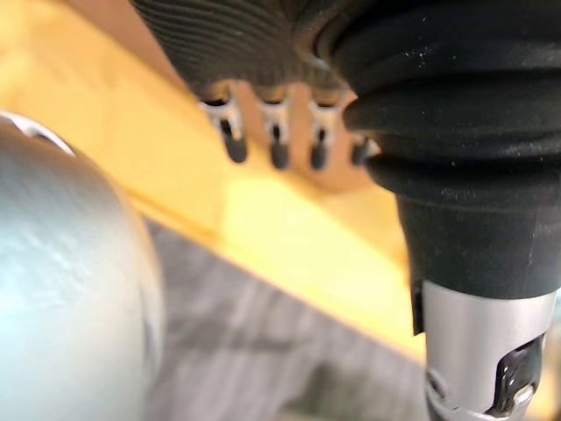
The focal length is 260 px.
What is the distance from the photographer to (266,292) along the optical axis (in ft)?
1.95

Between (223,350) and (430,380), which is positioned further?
(223,350)

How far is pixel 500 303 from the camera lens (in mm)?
64

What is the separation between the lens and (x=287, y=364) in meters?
0.61

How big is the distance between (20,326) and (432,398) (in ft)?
0.46

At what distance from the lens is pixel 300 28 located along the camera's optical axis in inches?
2.57

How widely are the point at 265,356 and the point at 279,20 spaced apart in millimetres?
621

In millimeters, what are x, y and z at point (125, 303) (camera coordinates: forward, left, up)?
(116, 71, -37)

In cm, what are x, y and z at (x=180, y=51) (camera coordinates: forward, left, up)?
(8.5, 3.5, 5.4)

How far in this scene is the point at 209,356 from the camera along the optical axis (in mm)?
517

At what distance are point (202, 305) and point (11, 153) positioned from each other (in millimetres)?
490

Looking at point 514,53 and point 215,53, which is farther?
point 215,53

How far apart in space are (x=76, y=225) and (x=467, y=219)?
110 mm

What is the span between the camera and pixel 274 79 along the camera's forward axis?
0.315ft

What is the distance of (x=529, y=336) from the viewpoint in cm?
6.5

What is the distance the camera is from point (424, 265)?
0.07 metres

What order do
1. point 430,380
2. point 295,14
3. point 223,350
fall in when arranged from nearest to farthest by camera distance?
1. point 295,14
2. point 430,380
3. point 223,350

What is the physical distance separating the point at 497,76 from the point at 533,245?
0.115 feet

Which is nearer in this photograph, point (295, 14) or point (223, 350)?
point (295, 14)

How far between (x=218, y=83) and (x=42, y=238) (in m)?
0.08

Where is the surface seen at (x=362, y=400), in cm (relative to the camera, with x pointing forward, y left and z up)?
(72.3, -20.1, -49.1)

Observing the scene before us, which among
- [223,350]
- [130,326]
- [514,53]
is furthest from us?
[223,350]

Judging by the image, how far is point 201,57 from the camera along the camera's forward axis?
0.09m
